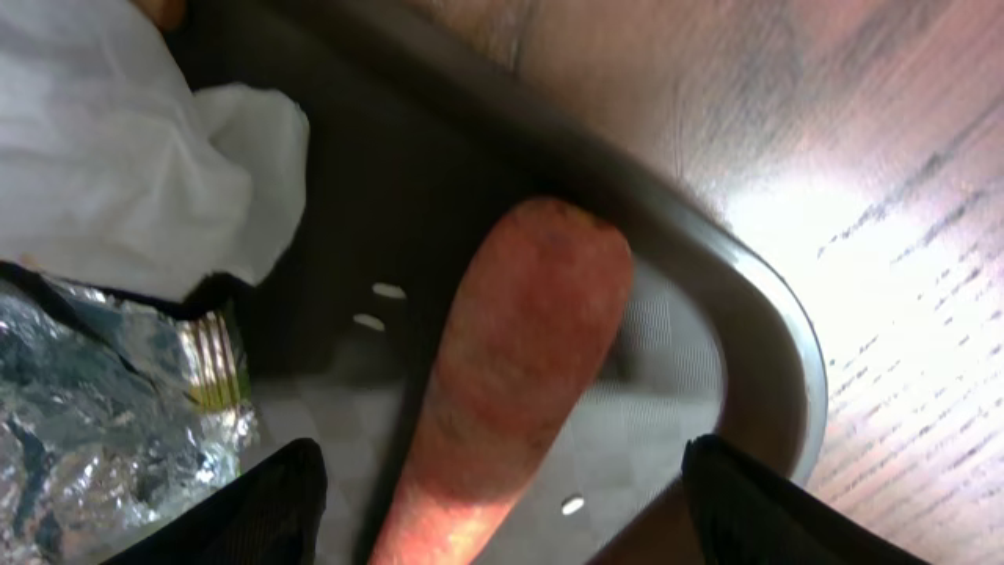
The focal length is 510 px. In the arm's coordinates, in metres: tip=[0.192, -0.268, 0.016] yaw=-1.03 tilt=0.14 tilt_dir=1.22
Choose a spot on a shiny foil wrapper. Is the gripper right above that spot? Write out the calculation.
Shiny foil wrapper: pixel (127, 415)
Where the gripper would land: (501, 464)
Offset right in the image ≈ -0.089 m
Offset up in the image ≈ -0.005 m (measured in the arm's xy plane; from this camera angle, the point appears above the landing spot)
Image right, in the arm's axes = (cos(yaw), sin(yaw)) = (cos(-1.03), sin(-1.03)) = (0.515, -0.857)
Image up, in the arm's axes = (-sin(yaw), cos(yaw)) = (0.857, 0.515)
Move = offset right × image right + offset up × image up = -0.089 × (0.515, -0.857) + (-0.005) × (0.857, 0.515) = (-0.050, 0.074) m
New position = tip + move = (0.192, -0.268) + (-0.050, 0.074) = (0.142, -0.194) m
Distance to move = √((-0.050)² + 0.074²) = 0.089 m
Lined up (within 0.02 m)? 0.089 ≥ 0.02, so no
